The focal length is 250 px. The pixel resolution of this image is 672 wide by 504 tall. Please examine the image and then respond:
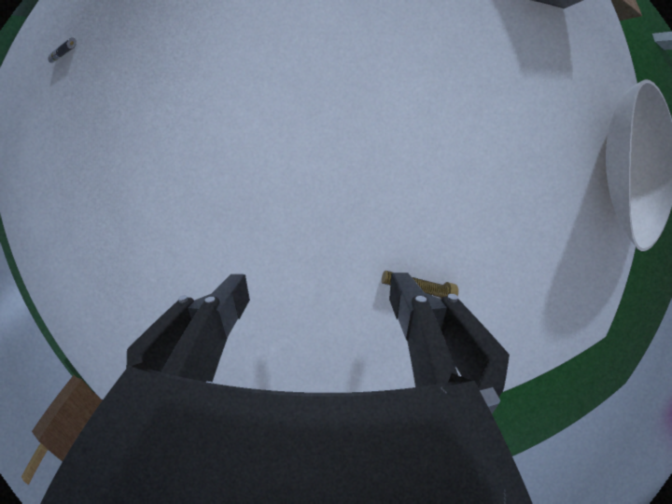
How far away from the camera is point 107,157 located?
141 millimetres

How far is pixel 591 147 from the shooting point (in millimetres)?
126

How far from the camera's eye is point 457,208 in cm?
15.6

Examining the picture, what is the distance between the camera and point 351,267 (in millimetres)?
175

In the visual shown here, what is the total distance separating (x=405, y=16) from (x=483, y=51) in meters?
0.06

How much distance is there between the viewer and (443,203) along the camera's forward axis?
0.15 m

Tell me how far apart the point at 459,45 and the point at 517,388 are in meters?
2.18

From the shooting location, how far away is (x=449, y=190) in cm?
15.2

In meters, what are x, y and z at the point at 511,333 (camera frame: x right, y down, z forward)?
(0.179, 0.083, 0.202)

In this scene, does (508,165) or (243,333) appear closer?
(508,165)

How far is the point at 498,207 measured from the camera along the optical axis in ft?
0.51

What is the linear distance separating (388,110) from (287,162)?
0.234 ft

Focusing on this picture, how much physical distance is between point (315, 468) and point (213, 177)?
0.558 feet

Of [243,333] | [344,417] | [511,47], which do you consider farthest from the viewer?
[243,333]

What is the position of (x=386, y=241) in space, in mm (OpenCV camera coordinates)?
(34, -7, 167)

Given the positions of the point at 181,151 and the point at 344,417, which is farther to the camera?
the point at 181,151

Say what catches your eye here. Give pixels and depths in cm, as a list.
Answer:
- bolt (427, 286): 16.7 cm

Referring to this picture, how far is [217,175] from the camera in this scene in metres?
0.15
